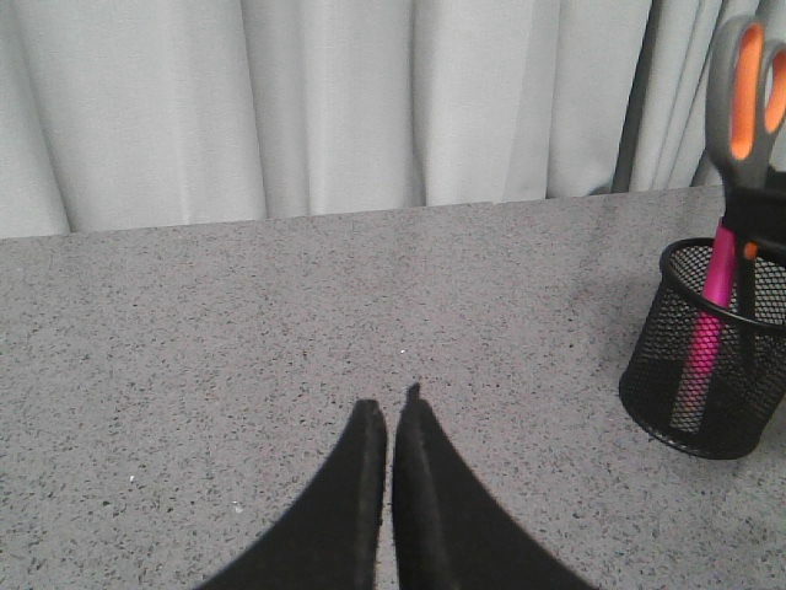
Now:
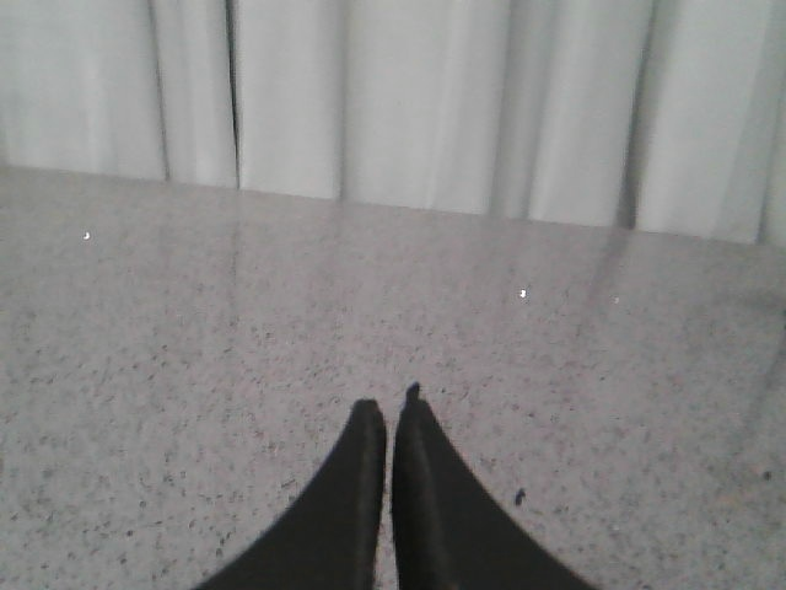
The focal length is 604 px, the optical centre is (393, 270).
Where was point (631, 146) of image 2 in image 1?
[412, 115]
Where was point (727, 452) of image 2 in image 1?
out of view
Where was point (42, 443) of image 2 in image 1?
out of view
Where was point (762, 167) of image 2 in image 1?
[544, 125]
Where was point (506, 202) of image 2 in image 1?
[283, 196]
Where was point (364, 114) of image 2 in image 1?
[71, 116]
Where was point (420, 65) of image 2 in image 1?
[130, 52]
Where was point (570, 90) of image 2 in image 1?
[329, 69]
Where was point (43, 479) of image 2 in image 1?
out of view
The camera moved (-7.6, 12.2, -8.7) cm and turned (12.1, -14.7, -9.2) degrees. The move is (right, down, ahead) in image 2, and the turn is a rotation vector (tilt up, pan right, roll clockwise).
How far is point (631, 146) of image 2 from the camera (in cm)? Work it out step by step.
In image 1: (412, 115)
Lens distortion: small
Without the rotation = (412, 115) rotated by (-12.1, 14.7, 9.2) degrees = (584, 260)
Disparity in y = 260 - 146 = 114 px
Pixels from centre = 260 - 270 = -10 px
Depth = (focal length * move down - pixels from centre * move ahead) / disparity = (604 * 12.2 - (-10) * (-8.7)) / 114 = (7368.8 - 87) / 114 = 7281.8 / 114 = 63.9 cm
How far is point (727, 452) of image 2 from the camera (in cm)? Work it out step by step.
In image 1: out of view, so can't triangulate
Estimated depth ~ 29.8 cm
